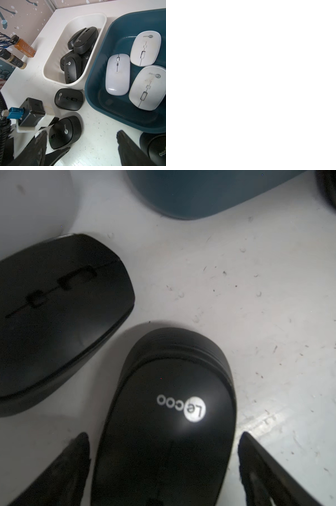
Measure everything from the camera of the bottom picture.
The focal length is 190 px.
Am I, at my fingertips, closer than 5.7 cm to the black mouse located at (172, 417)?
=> yes
